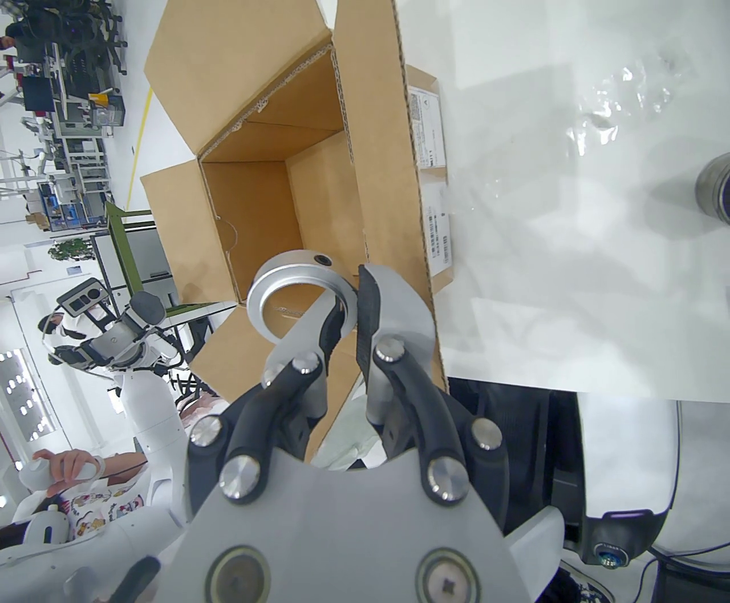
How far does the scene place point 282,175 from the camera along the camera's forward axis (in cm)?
49.3

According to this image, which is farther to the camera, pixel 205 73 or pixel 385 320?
pixel 205 73

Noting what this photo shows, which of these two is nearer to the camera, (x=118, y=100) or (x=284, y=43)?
(x=284, y=43)

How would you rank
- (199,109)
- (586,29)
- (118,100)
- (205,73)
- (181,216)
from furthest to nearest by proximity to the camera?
1. (118,100)
2. (181,216)
3. (199,109)
4. (205,73)
5. (586,29)

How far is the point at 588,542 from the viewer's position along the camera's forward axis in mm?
513

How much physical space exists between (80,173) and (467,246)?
224.14 inches

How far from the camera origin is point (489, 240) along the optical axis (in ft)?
1.022

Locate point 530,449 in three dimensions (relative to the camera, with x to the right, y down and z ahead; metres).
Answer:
(0.388, 0.353, 0.562)

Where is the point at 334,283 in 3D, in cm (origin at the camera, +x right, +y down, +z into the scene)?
(-0.9, -0.2, 12.2)

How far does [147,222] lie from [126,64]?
2348 mm

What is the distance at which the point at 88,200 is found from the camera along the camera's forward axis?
4070 millimetres

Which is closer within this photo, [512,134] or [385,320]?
[385,320]

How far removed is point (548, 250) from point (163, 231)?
1.831ft

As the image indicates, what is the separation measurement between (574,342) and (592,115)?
220mm

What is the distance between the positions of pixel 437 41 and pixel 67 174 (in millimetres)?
5674

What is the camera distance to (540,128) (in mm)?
245

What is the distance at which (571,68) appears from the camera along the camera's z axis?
21.4 centimetres

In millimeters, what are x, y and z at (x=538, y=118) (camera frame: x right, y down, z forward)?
(176, -161, 243)

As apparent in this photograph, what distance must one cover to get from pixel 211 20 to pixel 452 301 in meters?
0.395

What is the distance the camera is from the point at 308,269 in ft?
0.382

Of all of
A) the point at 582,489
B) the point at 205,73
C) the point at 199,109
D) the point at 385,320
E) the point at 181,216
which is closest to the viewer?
the point at 385,320

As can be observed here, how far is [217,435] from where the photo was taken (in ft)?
0.223

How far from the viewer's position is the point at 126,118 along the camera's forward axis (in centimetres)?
297.3
